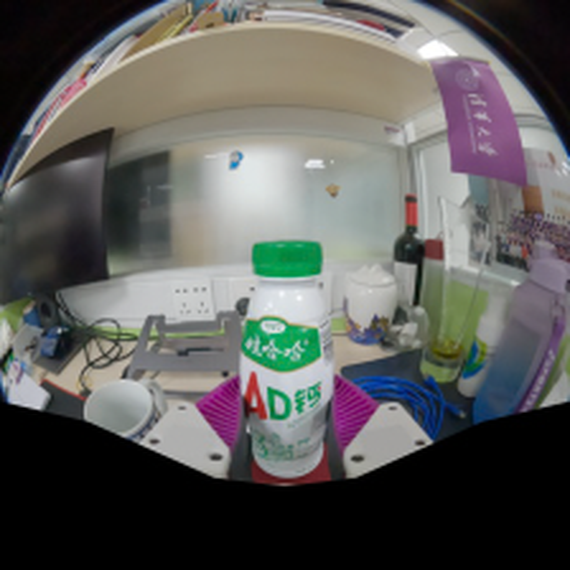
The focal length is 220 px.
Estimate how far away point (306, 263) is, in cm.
9.7
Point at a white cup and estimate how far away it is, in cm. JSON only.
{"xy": [125, 408], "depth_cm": 13.6}
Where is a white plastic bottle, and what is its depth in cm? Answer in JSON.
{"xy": [288, 362], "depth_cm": 9.3}
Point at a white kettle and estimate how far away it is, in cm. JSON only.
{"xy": [370, 293], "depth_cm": 33.9}
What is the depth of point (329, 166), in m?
0.407
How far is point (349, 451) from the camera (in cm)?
6.0
